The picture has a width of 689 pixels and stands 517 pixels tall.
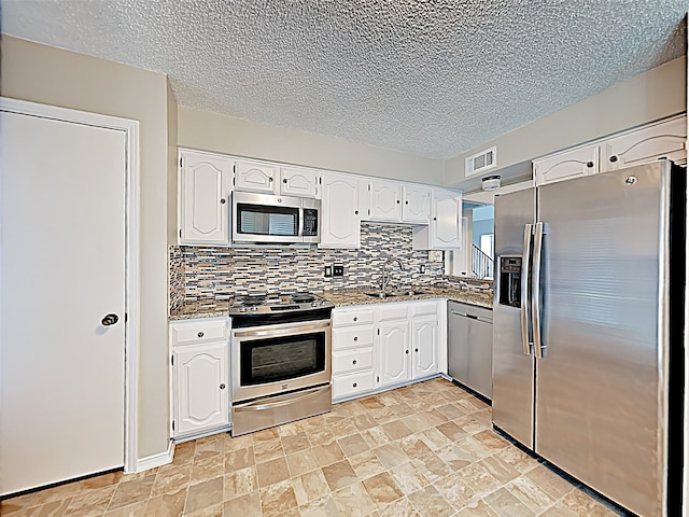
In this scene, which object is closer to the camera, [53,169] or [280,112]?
[53,169]

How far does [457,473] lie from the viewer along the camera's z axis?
182cm

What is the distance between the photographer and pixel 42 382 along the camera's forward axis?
1.66 metres

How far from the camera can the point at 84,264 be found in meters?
1.72

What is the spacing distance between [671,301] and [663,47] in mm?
1349

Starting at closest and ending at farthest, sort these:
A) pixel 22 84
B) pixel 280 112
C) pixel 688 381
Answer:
pixel 688 381, pixel 22 84, pixel 280 112

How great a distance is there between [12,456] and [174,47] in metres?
2.38

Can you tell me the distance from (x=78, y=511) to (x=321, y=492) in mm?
1253

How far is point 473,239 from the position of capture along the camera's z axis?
3.69 metres

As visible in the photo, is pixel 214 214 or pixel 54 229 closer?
pixel 54 229

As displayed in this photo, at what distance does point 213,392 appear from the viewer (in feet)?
7.09

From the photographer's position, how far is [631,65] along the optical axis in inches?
68.5

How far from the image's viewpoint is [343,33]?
59.2 inches

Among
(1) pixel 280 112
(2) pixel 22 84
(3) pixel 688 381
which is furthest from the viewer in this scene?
(1) pixel 280 112

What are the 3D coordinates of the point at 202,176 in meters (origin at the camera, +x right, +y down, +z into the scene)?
(-1.14, -0.66, 2.40)

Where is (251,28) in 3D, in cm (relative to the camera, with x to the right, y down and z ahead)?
(-46, -114, 148)

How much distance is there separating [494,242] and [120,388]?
2.66 metres

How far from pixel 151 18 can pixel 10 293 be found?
1.60m

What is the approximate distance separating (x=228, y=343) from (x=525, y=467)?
2.13m

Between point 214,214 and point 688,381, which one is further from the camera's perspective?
point 214,214

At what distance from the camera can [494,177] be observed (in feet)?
10.2

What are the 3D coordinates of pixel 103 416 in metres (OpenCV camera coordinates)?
(-1.43, 0.93, 1.77)

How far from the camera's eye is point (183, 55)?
1690 millimetres
